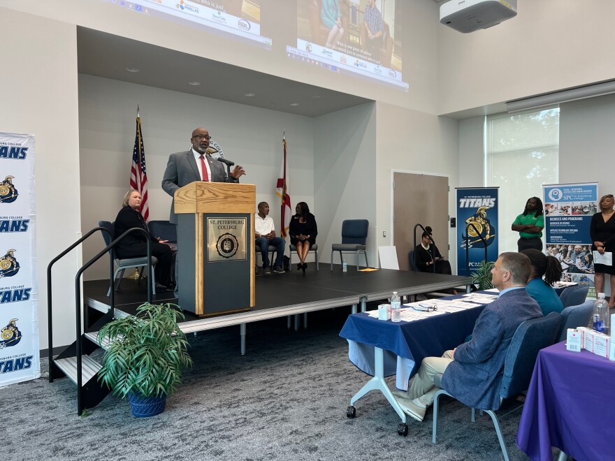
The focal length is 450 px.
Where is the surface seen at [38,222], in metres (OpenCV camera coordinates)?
(-2.45, -0.07, 4.09)

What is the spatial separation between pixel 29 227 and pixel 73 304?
84 centimetres

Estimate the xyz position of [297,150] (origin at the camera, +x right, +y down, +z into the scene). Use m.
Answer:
(-0.20, -1.56, 8.73)

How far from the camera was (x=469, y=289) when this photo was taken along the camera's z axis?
5.88 meters

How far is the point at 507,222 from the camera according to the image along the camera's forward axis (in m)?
8.79

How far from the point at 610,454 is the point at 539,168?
7386 mm

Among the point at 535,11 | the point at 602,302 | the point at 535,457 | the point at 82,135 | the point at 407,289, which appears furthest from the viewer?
the point at 535,11

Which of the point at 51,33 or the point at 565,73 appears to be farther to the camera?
the point at 565,73

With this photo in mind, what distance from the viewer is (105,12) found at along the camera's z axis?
15.7 ft

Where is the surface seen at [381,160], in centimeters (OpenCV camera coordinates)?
(130, -124, 788)

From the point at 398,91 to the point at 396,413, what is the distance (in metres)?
6.47

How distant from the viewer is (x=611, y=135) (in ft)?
23.5

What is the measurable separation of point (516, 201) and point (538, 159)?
867 millimetres

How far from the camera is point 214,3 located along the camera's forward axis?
5520 millimetres

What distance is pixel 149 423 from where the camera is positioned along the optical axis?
110 inches

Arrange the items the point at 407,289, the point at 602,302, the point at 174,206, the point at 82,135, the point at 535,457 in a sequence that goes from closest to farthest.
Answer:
the point at 535,457 < the point at 602,302 < the point at 174,206 < the point at 407,289 < the point at 82,135

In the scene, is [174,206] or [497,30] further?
[497,30]

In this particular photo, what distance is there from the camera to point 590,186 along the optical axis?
7016 mm

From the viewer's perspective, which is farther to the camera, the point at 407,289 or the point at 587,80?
the point at 587,80

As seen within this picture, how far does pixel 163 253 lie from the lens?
4.93 meters

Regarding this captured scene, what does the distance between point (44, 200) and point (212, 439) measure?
2858mm

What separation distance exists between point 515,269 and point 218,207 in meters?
2.13

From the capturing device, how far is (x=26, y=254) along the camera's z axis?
3.88 meters
